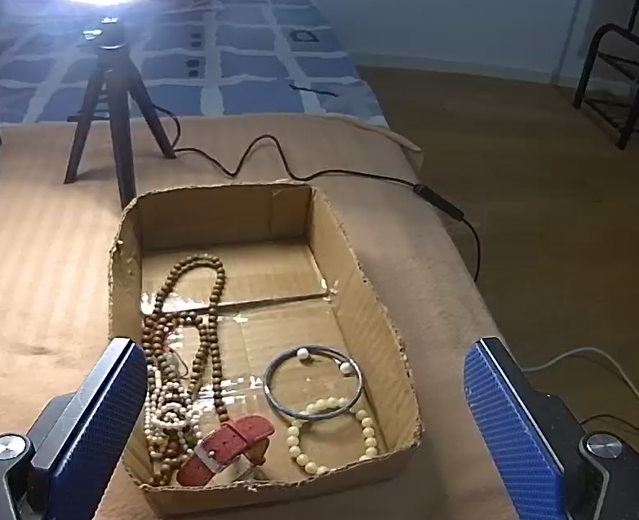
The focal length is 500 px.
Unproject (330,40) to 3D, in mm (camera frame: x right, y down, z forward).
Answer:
(27, -473, 1016)

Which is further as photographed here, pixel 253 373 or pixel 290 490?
pixel 253 373

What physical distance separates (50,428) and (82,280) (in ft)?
1.202

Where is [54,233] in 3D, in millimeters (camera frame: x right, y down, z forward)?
(-264, -21, 452)

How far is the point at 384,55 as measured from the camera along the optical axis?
1.762 metres

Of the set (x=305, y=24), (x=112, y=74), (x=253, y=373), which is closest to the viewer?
(x=253, y=373)

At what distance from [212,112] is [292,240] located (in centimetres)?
32.2

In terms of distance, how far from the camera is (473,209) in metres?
1.150

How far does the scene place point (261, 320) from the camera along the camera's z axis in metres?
0.398

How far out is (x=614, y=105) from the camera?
1.804 m

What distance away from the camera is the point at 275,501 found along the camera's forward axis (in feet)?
0.935

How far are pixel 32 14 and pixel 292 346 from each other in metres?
1.105

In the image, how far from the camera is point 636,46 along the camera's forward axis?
64.71 inches

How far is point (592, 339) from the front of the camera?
86.1 cm

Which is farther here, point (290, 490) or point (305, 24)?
point (305, 24)

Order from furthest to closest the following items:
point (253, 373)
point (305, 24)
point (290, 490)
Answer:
1. point (305, 24)
2. point (253, 373)
3. point (290, 490)

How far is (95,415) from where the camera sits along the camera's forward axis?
0.283 feet

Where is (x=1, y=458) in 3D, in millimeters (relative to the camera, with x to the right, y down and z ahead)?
(-53, 35, 68)

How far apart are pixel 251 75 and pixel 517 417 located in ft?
2.671

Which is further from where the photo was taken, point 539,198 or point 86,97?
point 539,198

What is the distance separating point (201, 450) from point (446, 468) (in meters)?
0.171

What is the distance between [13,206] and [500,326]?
0.794 metres

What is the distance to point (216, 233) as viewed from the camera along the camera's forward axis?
0.448 m
